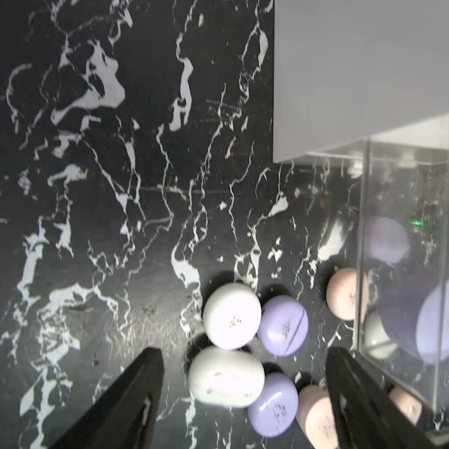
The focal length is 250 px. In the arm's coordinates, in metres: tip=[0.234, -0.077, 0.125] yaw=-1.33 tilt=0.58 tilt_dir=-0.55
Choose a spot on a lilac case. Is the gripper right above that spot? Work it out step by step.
Lilac case: pixel (283, 323)
Spot straight below the gripper: (185, 276)
Error right in the picture ≈ 0.080 m
Error up in the picture ≈ -0.043 m
Picture right, in the arm's axes = (cos(yaw), sin(yaw)) = (cos(-1.33), sin(-1.33)) = (0.238, -0.971)
Picture up, in the arm's axes = (-sin(yaw), cos(yaw)) = (0.971, 0.238)
Move = error right · picture right + error up · picture up = 0.080 · (0.238, -0.971) + (-0.043) · (0.971, 0.238) = (-0.023, -0.088) m
Target = tip + move = (0.234, -0.077) + (-0.023, -0.088) = (0.211, -0.165) m
Length of the move = √((-0.023)² + (-0.088)²) = 0.091 m
Lined up (within 0.02 m)? 0.091 ≥ 0.02, so no
